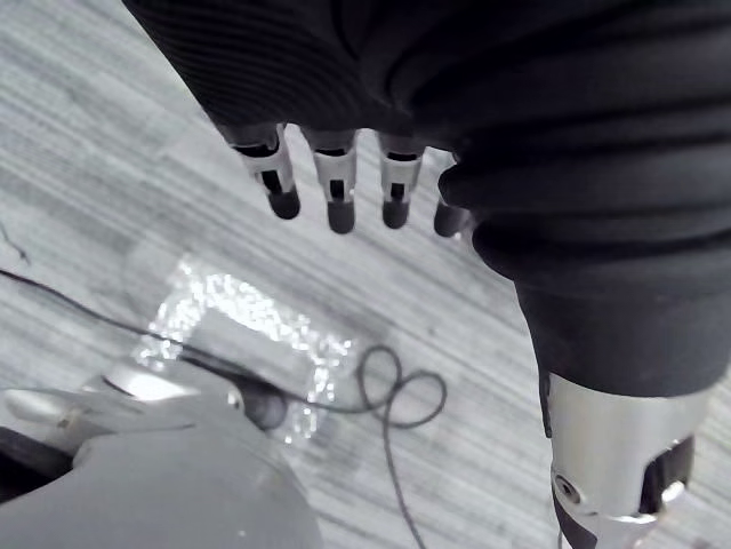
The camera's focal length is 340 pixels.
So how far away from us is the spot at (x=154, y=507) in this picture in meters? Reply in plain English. The spot at (x=154, y=507) sits 0.160 metres from the camera.
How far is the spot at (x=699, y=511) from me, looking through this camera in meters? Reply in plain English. Measured from the camera, the spot at (x=699, y=511) is 0.708 metres away.
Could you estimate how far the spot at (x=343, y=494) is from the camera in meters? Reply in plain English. The picture puts the spot at (x=343, y=494) at a depth of 0.562 metres.
